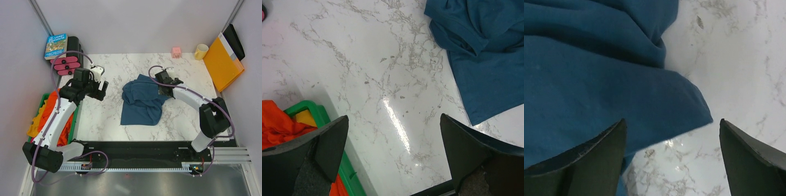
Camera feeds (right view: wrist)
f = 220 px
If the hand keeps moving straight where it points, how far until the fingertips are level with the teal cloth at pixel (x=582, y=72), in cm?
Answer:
4.1 centimetres
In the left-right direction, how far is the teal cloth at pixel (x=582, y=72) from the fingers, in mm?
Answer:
left: 70 millimetres
